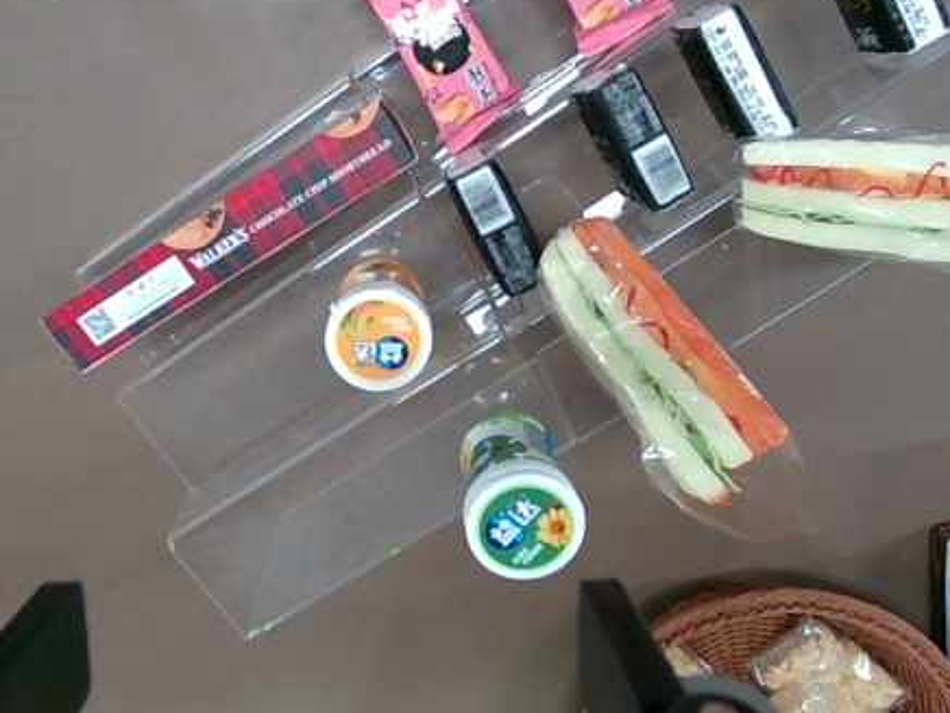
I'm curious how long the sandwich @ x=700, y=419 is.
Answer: about 13.8 cm
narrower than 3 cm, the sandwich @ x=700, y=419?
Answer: no
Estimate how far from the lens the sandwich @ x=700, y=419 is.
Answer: about 36.6 cm
